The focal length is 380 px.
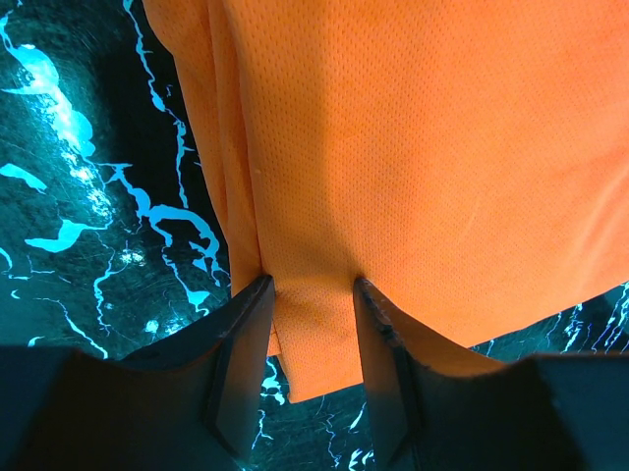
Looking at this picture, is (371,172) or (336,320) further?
(336,320)

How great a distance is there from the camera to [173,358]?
7.2 cm

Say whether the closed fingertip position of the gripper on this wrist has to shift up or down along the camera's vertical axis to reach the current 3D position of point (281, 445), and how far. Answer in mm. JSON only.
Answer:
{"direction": "down", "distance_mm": 104}

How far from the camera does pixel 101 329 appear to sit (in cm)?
13.9

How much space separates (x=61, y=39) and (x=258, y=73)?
0.05m

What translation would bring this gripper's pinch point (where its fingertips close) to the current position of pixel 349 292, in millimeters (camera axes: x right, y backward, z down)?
(15, -3, 2)

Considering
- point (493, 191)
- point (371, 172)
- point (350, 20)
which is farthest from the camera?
point (493, 191)

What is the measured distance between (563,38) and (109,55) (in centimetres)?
13.4

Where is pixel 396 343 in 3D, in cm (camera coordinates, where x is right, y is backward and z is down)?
(1.8, -8.4, 2.3)

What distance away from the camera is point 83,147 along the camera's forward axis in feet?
0.34

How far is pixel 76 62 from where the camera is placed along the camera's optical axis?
0.09m

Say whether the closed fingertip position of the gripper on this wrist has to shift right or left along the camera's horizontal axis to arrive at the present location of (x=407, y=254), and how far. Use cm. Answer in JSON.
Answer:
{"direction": "right", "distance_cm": 3.7}

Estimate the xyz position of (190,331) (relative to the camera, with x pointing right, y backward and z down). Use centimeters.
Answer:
(-3.0, -9.1, 2.2)

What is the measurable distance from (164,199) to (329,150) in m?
0.06

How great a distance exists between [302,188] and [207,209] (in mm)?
34

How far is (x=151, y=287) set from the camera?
0.449 ft

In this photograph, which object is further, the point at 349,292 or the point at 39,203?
the point at 349,292

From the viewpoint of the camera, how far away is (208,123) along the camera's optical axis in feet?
0.36

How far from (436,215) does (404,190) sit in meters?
0.02

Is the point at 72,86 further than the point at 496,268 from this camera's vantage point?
No

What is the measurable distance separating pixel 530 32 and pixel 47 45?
13.3cm

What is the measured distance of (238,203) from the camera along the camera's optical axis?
0.395 ft

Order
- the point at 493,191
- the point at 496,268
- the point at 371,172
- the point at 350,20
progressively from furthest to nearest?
the point at 496,268 > the point at 493,191 > the point at 371,172 > the point at 350,20

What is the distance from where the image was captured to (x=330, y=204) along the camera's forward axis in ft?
0.41

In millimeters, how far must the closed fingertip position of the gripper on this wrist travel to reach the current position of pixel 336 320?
20

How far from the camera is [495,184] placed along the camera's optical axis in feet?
0.47

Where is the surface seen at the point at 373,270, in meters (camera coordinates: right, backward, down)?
(0.022, -0.147, 0.012)
